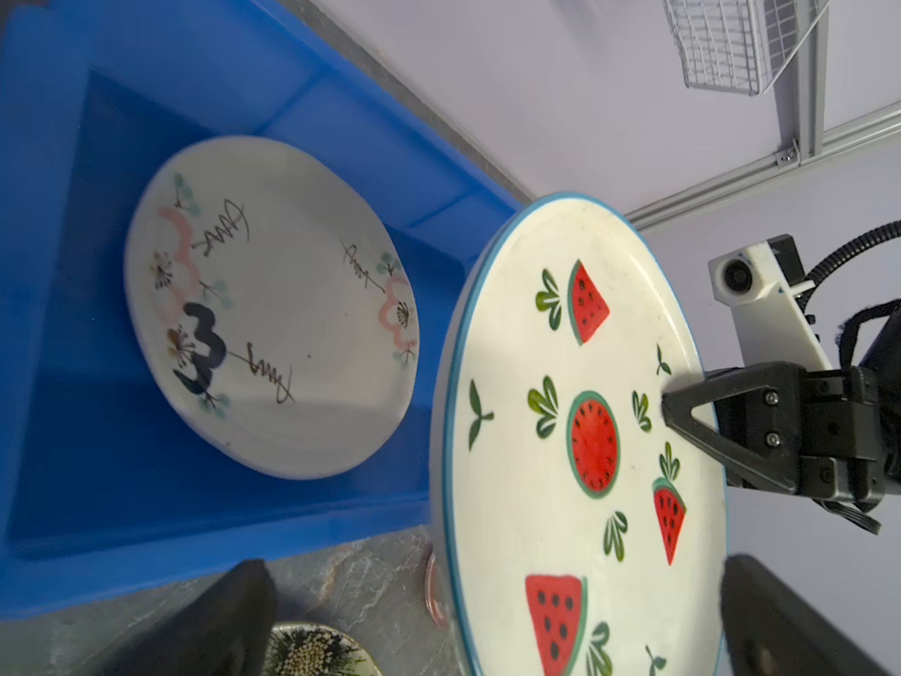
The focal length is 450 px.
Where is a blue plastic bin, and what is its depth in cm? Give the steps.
Location: (87, 504)
Edge pixels: (136, 588), (289, 13)
Apparent span = sqrt((289 - 136)^2 + (588 - 13)^2) = 595 px
True span: about 24.7 cm
Distance from the camera = focal length * true span / apparent span = 450 * 24.7 / 595 = 18.7 cm
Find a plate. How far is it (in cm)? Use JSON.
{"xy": [271, 298], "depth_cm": 27.5}
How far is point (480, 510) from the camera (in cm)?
13.2
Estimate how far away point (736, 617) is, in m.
0.089
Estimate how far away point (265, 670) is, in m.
0.230
